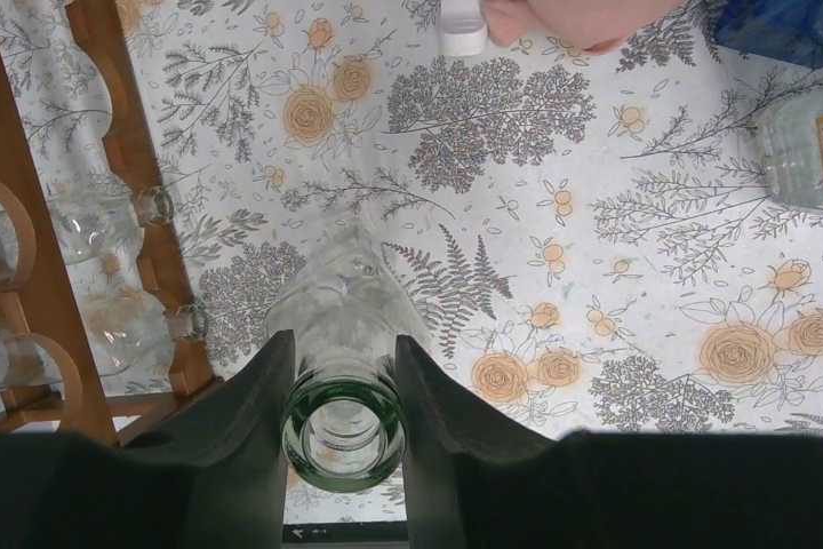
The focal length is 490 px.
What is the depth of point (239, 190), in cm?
39.2
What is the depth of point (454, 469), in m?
0.062
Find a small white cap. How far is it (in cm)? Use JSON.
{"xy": [462, 29], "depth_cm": 29.2}
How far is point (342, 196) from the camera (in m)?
0.366
